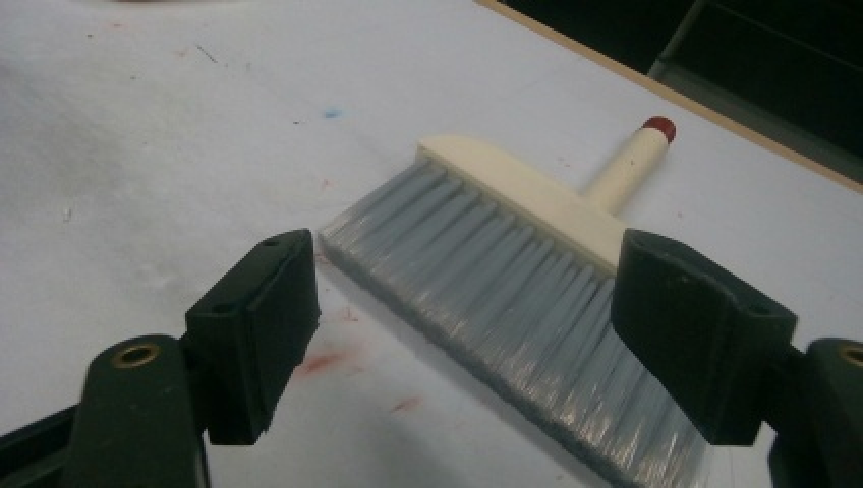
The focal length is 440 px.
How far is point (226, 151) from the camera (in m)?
0.203
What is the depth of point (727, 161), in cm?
32.4
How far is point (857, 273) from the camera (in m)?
0.261
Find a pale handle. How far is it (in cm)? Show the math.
Location: (627, 169)
Endpoints: (618, 152), (647, 176)
Span in the image = sqrt((647 - 618)^2 + (176 - 152)^2) = 38 px
Real span: about 2.1 cm
Distance from the camera = focal length * real span / span in the image = 440 * 2.1 / 38 = 24.3 cm
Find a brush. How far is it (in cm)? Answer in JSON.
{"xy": [477, 247], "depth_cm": 17.8}
